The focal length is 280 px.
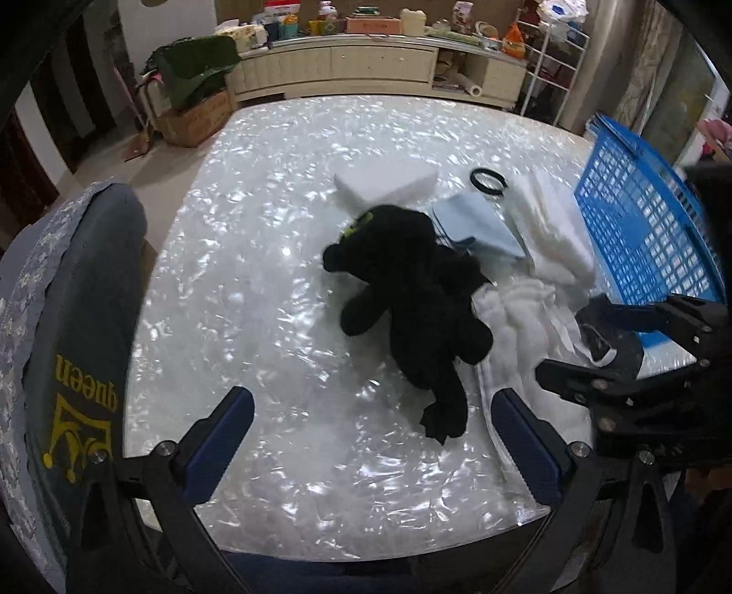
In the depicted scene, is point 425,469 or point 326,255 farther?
point 326,255

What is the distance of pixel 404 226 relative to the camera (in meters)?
0.176

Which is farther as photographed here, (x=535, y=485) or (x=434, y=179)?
(x=434, y=179)

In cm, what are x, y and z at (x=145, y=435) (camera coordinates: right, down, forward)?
(-17.7, 10.2, 14.9)

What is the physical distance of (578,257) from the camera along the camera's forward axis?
198mm

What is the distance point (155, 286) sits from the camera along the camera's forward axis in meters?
0.207

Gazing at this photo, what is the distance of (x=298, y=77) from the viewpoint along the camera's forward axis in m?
1.085

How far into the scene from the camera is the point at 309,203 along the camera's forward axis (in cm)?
25.6

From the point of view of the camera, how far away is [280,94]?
120.6cm

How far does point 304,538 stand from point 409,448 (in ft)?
0.312

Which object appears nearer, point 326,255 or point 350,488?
point 350,488

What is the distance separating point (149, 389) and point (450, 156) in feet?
1.320

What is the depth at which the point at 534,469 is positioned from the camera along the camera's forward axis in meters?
0.067

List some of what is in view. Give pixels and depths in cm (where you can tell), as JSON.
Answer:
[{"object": "blue basket", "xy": [641, 215]}, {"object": "sideboard", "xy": [366, 69], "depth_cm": 109.1}, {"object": "white foam block", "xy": [384, 183], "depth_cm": 24.2}, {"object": "black ring", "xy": [488, 177]}, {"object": "light blue cloth", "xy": [481, 224], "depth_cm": 24.4}, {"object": "black plush toy", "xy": [412, 302], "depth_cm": 16.3}]

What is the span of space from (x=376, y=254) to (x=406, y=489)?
155mm

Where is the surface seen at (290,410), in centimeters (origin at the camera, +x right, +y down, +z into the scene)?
(-5.3, 6.9, 17.1)

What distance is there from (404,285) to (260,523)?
0.609 feet

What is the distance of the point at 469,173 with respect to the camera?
291mm
